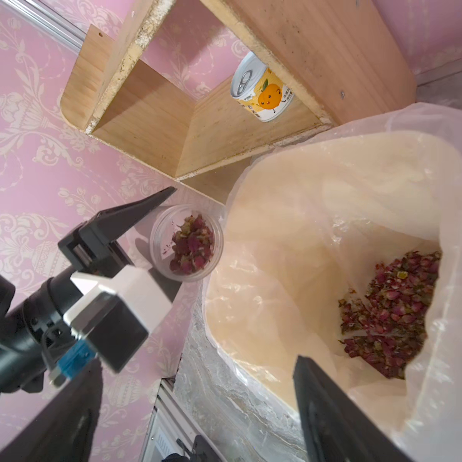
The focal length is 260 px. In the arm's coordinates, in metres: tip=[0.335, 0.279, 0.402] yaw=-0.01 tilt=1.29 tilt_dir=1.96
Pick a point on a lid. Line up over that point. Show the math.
Lid: at (250, 69)
Going straight down, the gripper lands at: (371, 397)
Gap right in the image ≈ -0.011 m
Gap up in the image ≈ 0.362 m
Image right, in the arm's axes = (cos(yaw), sin(yaw)) = (cos(-0.01), sin(-0.01)) = (1.000, -0.010)
Image up, in the arm's axes = (-sin(yaw), cos(yaw)) = (0.010, 1.000)
Move = gap right × image right + gap up × image up = -0.011 × (1.000, -0.010) + 0.362 × (0.010, 1.000) = (-0.007, 0.362) m
Goal = tip + move = (0.335, 0.279) + (-0.007, 0.362) = (0.328, 0.641) m
Distance to move = √((-0.007)² + 0.362²) = 0.362 m
Already lined up (within 0.02 m)? 0.362 ≥ 0.02, so no
